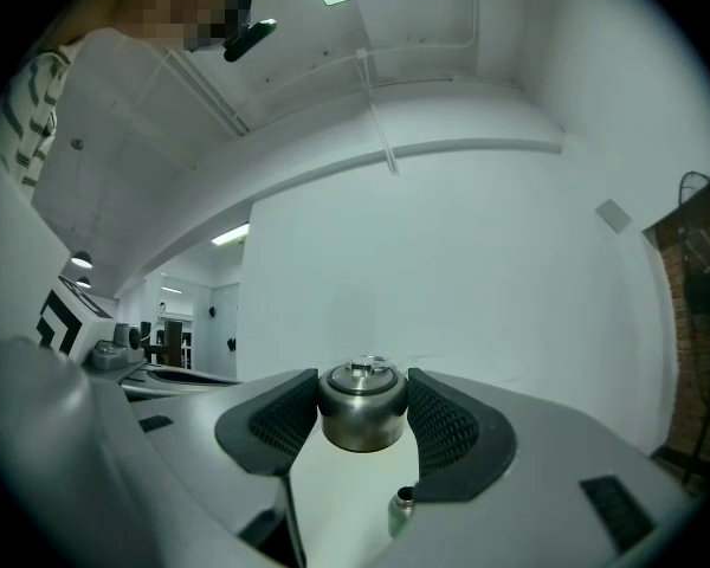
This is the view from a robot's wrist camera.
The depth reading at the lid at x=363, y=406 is 2.9 inches.
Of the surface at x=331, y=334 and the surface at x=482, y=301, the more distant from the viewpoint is the surface at x=331, y=334.
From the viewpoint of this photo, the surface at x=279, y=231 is 40.6 inches away.
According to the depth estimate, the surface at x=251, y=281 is 39.7 inches from the camera.
